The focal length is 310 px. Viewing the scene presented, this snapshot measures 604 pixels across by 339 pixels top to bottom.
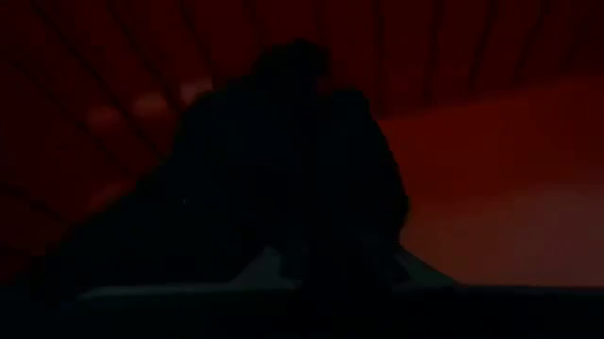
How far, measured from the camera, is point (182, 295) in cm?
3.5

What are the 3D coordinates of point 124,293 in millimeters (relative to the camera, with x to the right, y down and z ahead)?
(-21, 14, 35)

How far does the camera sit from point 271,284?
2.25 inches

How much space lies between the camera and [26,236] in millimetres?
211

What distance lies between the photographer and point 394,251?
0.241 feet

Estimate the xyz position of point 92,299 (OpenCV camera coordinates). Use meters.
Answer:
(-0.025, 0.015, 0.035)

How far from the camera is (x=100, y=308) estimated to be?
0.116 feet

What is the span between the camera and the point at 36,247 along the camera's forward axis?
0.709 ft

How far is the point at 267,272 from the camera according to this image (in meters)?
0.063

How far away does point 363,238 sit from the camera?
0.265ft

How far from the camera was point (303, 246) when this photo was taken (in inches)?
2.98
